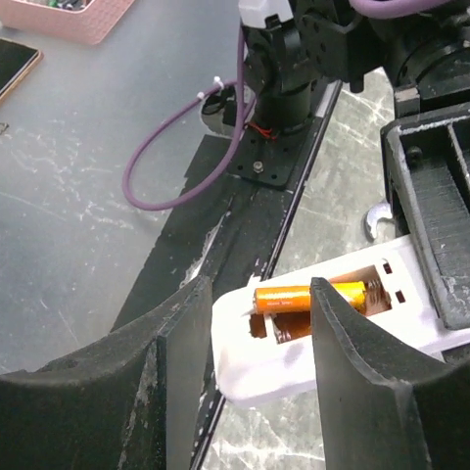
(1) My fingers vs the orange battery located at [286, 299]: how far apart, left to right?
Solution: Right 1.0 cm.
